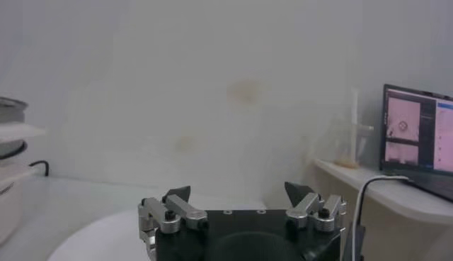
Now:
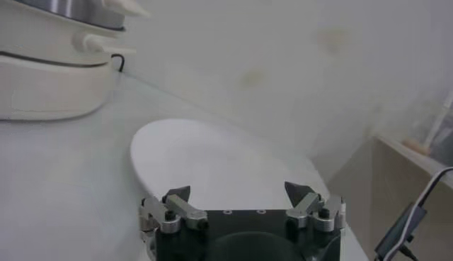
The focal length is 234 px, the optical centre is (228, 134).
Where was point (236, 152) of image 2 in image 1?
hidden
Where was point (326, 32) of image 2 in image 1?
[236, 87]
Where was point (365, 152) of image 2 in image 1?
[309, 179]
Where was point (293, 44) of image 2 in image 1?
[210, 105]
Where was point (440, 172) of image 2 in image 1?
[363, 186]
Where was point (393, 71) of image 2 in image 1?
[304, 104]
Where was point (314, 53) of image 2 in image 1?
[232, 107]
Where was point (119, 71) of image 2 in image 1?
[46, 175]
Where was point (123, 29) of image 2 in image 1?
[22, 149]
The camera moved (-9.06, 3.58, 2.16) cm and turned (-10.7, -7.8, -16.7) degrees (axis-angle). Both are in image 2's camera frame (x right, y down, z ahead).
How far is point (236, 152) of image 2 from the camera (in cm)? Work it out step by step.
Match in image 1: hidden, so can't triangulate
Depth ≈ 49.5 cm
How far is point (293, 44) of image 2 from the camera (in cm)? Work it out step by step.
Match in image 1: (210, 105)
Lens distortion: small
Without the rotation = (210, 105) rotated by (10.7, 7.8, 16.7) degrees = (258, 60)
Disparity in x = 258 - 293 = -35 px
Pixels from centre = 258 - 228 = 30 px
Depth = (focal length × move right - pixels from centre × move ahead) / disparity = (234 × (-9.06) - 30 × 2.16) / (-35) = (-2120.04 - 64.8) / (-35) = -2184.84 / (-35) = 62.4 cm
